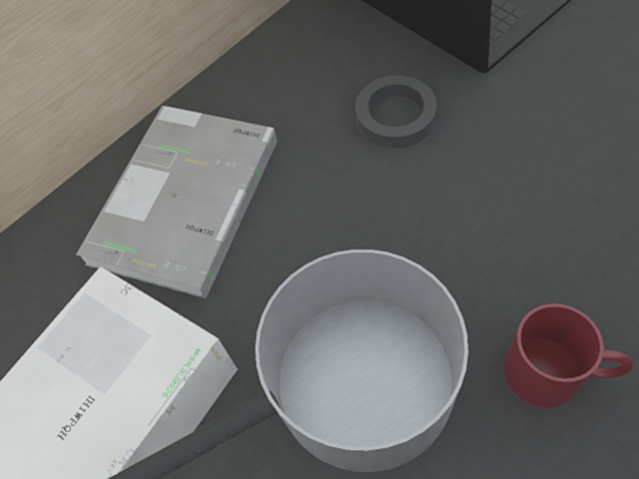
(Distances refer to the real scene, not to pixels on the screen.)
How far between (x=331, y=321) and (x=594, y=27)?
59.3cm

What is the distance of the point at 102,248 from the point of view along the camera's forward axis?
2.601 feet

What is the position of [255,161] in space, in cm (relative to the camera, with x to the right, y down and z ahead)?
(-8.4, -10.2, 83.8)

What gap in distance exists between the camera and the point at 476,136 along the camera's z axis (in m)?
0.859

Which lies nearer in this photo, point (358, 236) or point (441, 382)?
point (441, 382)

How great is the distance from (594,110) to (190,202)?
54.9 centimetres

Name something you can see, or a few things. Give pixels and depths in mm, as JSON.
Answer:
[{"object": "mug", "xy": [557, 354], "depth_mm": 695}, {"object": "pot", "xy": [346, 366], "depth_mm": 712}]

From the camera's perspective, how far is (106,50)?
0.819 meters

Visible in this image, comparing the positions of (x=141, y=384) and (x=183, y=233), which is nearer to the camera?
(x=141, y=384)

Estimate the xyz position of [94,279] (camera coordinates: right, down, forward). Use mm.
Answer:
(-243, 44, 694)

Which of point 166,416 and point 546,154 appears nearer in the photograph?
point 166,416

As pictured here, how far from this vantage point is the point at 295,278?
65.4 cm

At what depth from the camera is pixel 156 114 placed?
93.6cm

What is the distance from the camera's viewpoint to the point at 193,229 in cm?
79.4

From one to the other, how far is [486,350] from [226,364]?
0.286m

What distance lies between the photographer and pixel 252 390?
71.3cm

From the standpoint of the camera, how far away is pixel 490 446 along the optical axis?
0.658m

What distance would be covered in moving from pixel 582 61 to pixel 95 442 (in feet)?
2.595
